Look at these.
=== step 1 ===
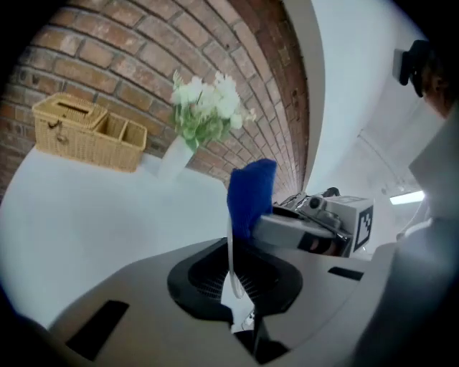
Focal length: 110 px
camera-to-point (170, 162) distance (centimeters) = 29
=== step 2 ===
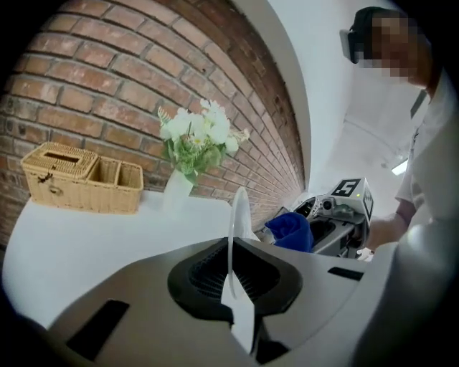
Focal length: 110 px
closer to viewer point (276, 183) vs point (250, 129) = point (250, 129)
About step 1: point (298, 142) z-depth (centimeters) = 76
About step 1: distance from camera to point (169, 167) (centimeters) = 30
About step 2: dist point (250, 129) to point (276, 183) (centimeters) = 78
